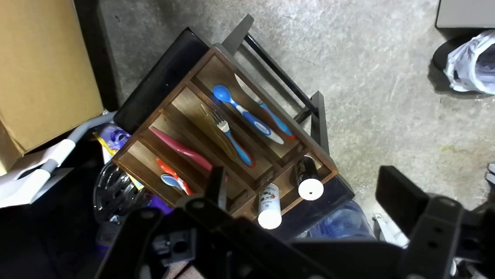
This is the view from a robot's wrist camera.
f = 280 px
Before I do anything, I need to know how wide the dark wooden chair is. [mm] Just about 50 mm.
Along the viewing direction, how far away is the partitioned cutlery tray? [mm] 552 mm, roughly.
What depth would a depth sensor at the camera report for the dark-sided can? [mm] The dark-sided can sits about 468 mm away.
